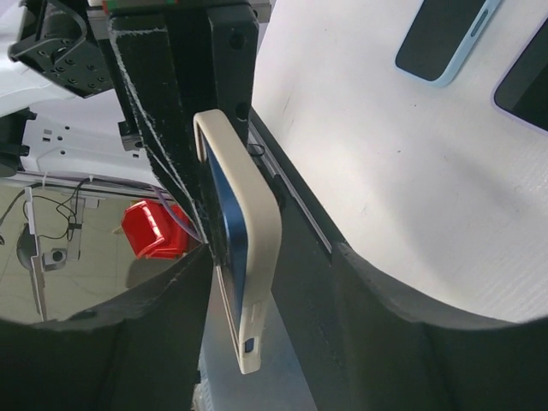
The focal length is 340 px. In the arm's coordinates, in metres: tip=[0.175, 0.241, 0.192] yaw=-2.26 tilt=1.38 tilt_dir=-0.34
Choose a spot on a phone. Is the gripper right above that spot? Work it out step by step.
Phone: at (446, 29)
Going straight down, the gripper lands at: (498, 270)
Error right in the picture: about 0.004 m
Error up in the picture: about 0.201 m
Picture right, in the arm's axes = (cos(yaw), sin(yaw)) = (cos(-2.26), sin(-2.26)) = (-0.636, -0.772)
Picture up, in the arm's axes = (-sin(yaw), cos(yaw)) = (0.772, -0.636)
Move = error right * picture right + error up * picture up = 0.004 * (-0.636, -0.772) + 0.201 * (0.772, -0.636) = (0.153, -0.131) m
Target = tip + move = (0.175, 0.241) + (0.153, -0.131) = (0.328, 0.110) m
Distance to move = sqrt(0.153^2 + (-0.131)^2) = 0.201 m
Lined up (within 0.02 m)? 0.201 >= 0.02, so no
